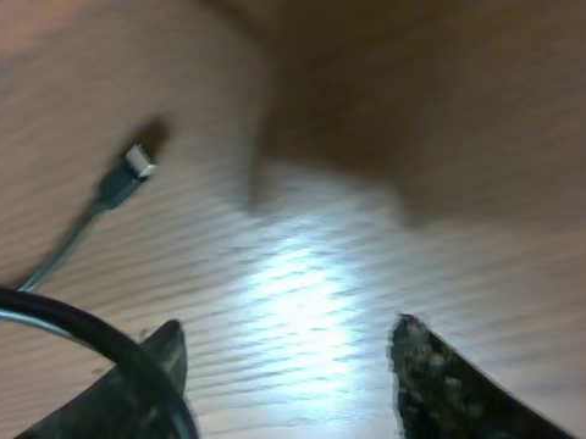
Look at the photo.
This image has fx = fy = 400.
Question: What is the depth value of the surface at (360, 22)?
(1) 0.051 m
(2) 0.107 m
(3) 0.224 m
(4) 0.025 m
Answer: (2) 0.107 m

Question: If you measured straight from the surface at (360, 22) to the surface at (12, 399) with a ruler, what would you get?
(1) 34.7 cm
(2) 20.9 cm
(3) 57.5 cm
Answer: (2) 20.9 cm

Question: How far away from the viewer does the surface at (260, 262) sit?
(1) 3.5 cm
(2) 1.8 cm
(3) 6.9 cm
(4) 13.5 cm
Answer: (4) 13.5 cm

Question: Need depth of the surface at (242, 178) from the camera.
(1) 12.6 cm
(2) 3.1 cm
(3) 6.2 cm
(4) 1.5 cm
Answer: (1) 12.6 cm

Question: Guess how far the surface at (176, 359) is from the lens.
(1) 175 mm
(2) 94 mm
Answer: (2) 94 mm

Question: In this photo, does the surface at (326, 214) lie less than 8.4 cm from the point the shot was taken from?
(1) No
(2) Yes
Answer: (1) No

